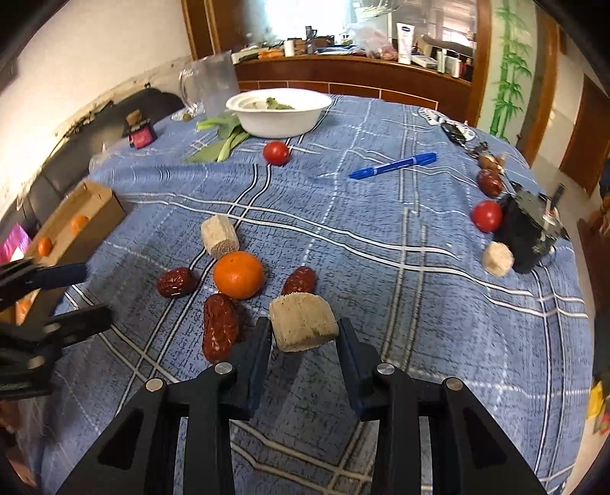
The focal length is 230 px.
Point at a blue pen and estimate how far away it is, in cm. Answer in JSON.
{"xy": [393, 166], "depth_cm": 23.3}
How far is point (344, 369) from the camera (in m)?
0.091
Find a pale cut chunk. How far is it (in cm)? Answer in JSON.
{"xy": [303, 322], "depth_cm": 10.1}
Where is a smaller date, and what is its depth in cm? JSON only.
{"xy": [301, 280], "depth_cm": 14.4}
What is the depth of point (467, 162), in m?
0.241
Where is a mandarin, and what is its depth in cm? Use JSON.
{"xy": [238, 275], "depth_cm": 14.0}
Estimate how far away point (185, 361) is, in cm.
13.0
